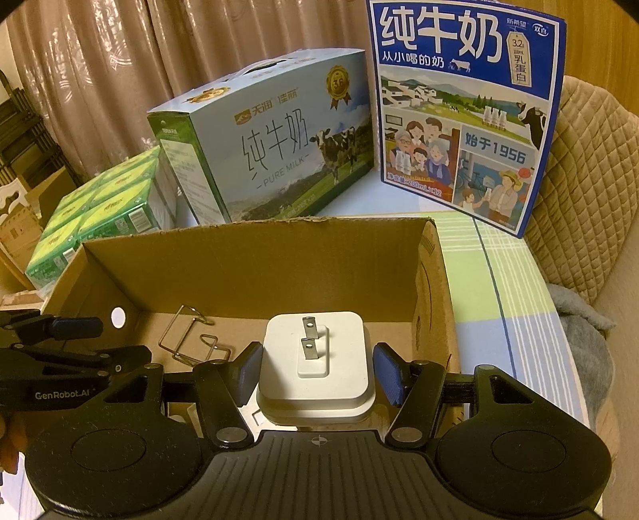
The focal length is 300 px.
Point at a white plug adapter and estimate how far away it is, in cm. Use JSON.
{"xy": [318, 380], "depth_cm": 12.2}
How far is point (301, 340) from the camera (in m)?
0.129
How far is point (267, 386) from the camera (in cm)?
12.1
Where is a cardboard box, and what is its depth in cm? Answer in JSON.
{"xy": [243, 139], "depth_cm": 26.3}
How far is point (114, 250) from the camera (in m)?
0.241
